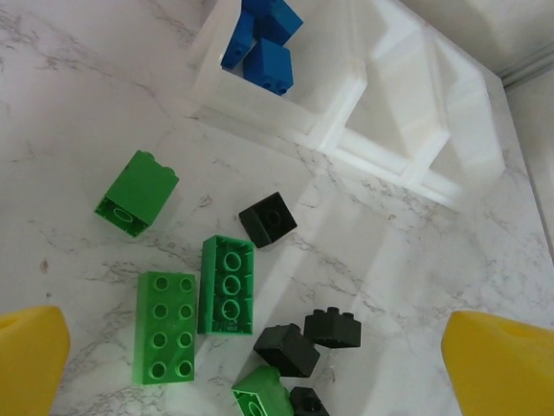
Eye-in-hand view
0.01 metres: is the green brick seen at (164,344) wider than that?
yes
What's the minimum gripper opening that fits around the green lego seen at (132,203) (meters)? Round it. Tell me briefly.
Side to side, the width of the green lego seen at (132,203) is about 0.03 metres.
How long is the green brick seen at (164,344) in actual size (meters)? Round it. Tell me briefly.
The longest side of the green brick seen at (164,344) is approximately 0.06 metres.
Figure out the length of the green lego seen at (132,203). (Unit: meters) Round it. Tell me briefly.
In real life, the green lego seen at (132,203) is about 0.05 metres long.
